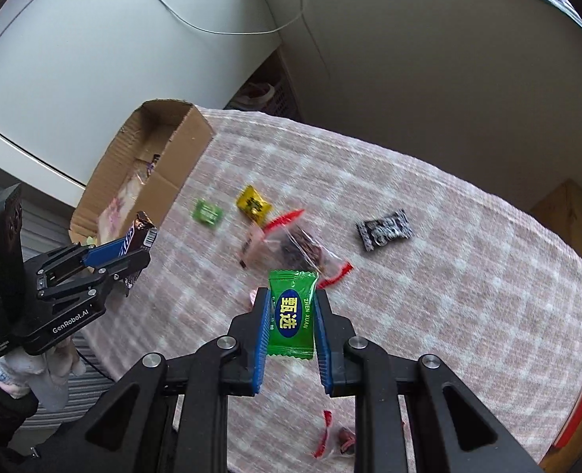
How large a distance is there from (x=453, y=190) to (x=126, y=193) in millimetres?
409

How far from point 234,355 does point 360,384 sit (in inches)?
1.66

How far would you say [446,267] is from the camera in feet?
0.64

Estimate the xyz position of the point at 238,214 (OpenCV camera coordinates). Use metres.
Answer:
(-0.059, -0.024, 0.270)

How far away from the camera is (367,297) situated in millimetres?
210

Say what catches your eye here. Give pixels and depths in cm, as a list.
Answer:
- checked cloth (465,301): 18.2 cm
- green candy (292,315): 10.9 cm

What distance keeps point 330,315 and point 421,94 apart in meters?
0.65

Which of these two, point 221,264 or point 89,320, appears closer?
point 89,320

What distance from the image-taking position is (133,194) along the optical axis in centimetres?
26.7

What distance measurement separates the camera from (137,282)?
283 mm

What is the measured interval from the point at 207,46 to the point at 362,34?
35.9cm

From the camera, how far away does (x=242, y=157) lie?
0.29 meters

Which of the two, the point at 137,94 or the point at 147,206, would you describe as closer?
the point at 147,206

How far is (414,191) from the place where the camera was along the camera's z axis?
22.4cm

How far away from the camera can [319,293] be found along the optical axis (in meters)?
0.11

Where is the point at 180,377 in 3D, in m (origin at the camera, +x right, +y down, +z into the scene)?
(-0.035, 0.045, 0.062)

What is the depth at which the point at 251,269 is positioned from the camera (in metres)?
0.25

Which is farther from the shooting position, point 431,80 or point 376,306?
point 431,80
